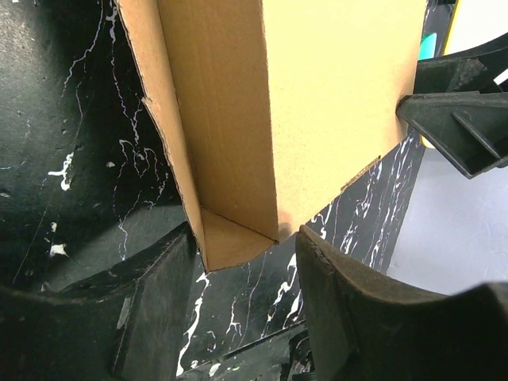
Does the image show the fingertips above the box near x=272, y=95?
no

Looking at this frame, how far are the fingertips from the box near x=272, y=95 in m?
0.066

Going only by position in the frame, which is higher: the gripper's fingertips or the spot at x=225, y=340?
the gripper's fingertips

